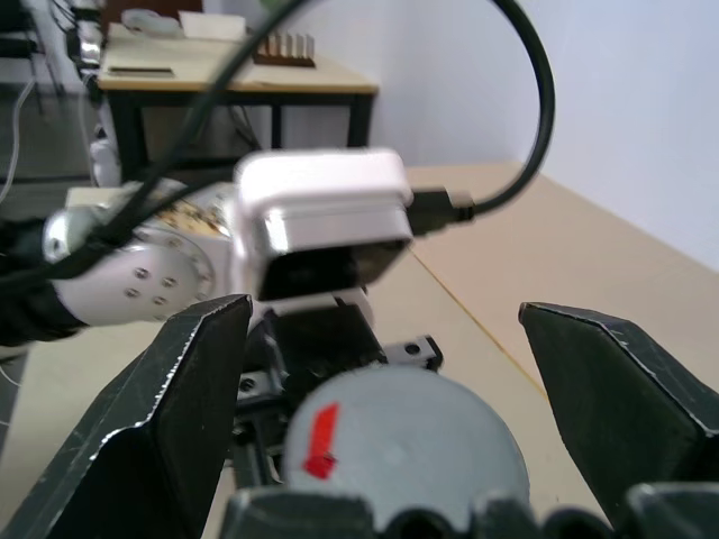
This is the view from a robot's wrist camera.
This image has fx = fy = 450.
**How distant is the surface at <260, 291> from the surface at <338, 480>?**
2.6 inches

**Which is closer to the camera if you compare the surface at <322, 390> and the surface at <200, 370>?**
The surface at <200, 370>

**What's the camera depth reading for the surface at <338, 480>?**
3.5 inches

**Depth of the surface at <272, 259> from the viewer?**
4.5 inches

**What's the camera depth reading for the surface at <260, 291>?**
5.4 inches

